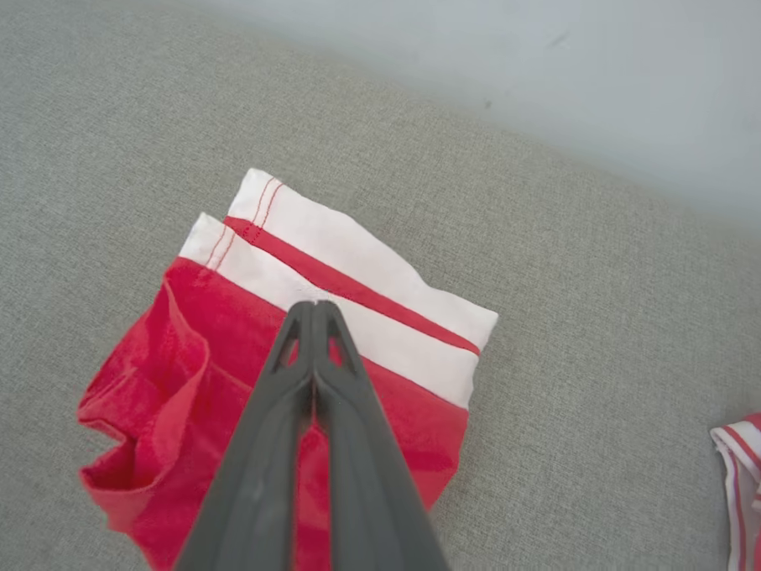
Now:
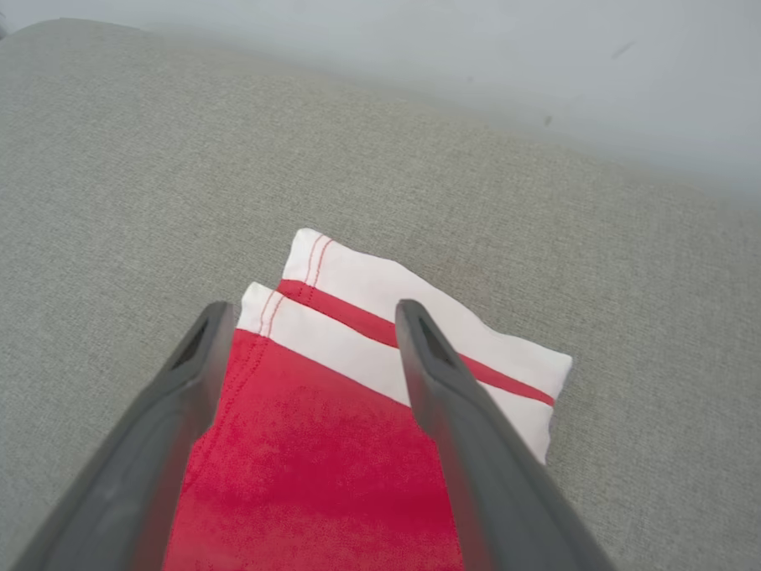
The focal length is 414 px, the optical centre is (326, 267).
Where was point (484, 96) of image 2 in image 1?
[431, 75]
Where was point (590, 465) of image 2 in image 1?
[506, 414]
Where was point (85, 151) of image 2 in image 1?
[7, 87]
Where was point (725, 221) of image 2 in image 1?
[637, 202]
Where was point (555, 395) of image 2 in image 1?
[481, 347]
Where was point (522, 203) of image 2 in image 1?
[459, 173]
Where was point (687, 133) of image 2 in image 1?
[611, 126]
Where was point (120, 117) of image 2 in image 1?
[50, 53]
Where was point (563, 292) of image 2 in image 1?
[491, 257]
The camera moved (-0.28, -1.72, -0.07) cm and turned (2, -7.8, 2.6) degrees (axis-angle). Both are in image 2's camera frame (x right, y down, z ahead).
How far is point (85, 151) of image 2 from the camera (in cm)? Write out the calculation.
In image 1: (7, 87)
Lens distortion: too large to triangulate
Depth by eye ≈ 31.7 cm
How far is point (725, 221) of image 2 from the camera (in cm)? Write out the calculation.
In image 1: (637, 202)
Lens distortion: too large to triangulate
Depth by eye ≈ 25.6 cm
